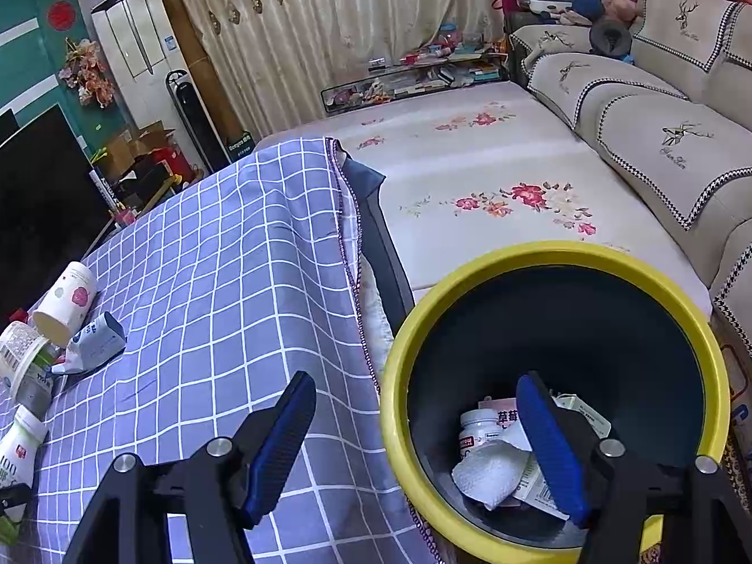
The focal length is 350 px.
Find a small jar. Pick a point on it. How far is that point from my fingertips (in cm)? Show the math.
Where the fingertips would meet: at (418, 386), depth ≈ 12.9 cm
Small jar: at (480, 424), depth ≈ 31.5 cm
Ahead = object depth - fingertip depth = 31.5 - 12.9 = 18.6 cm
Right of the fingertips ≈ 6.1 cm
Down from the fingertips ≈ 9.2 cm
Straight-line distance = √(ahead² + right² + down²) = √(18.6² + 6.1² + 9.2²) = 21.6 cm
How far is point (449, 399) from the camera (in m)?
0.299
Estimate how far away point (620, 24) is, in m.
1.219
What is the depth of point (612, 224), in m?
0.890
